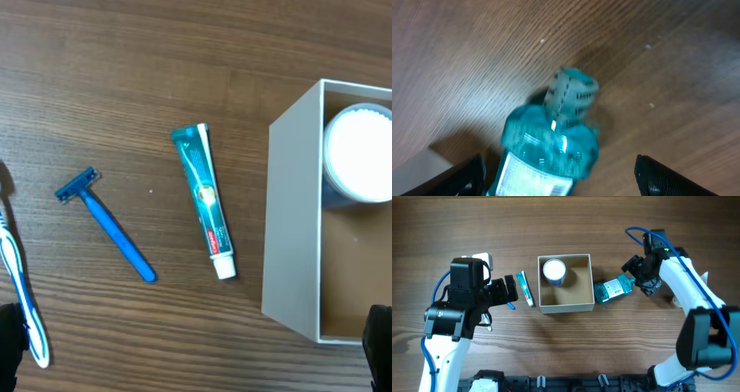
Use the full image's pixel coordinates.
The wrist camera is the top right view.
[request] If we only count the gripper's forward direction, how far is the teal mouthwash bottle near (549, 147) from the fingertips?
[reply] 2.8 cm.
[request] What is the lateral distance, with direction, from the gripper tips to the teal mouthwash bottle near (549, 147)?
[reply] Left: 1.1 cm.
